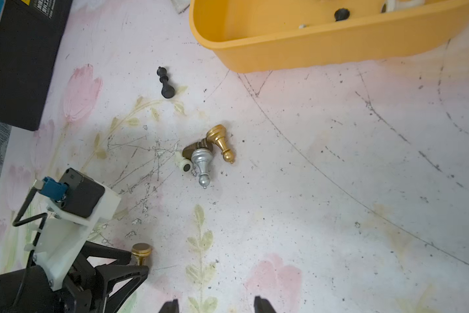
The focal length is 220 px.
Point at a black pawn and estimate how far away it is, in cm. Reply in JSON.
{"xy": [168, 90], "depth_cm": 29.8}
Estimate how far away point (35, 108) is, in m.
0.452
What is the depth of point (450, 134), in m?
0.175
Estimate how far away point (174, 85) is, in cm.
31.2
